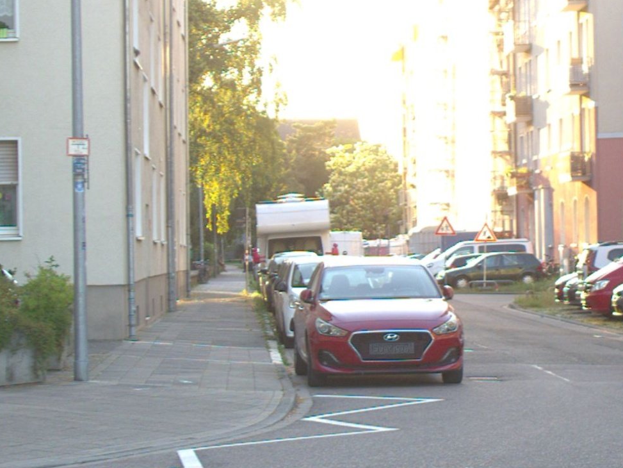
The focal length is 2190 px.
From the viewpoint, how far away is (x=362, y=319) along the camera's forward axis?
985 inches

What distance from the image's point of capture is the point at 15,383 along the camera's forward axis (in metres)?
23.0

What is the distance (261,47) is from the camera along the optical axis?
76.8 metres

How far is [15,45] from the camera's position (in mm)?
34399

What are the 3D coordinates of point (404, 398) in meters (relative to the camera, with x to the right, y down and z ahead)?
(1.06, 1.86, 25.03)

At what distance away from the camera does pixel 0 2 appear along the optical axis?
34.6 meters

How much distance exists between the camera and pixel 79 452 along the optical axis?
18.6 m

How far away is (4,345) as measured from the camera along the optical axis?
22680 millimetres

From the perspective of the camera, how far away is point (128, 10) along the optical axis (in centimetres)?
3439

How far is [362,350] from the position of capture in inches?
966

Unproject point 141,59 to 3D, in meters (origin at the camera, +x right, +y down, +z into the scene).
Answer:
(-2.68, -2.74, 34.61)

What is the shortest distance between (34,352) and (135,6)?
1222 cm

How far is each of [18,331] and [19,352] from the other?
1.10ft

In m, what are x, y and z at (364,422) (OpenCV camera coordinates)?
(0.53, 1.84, 21.67)
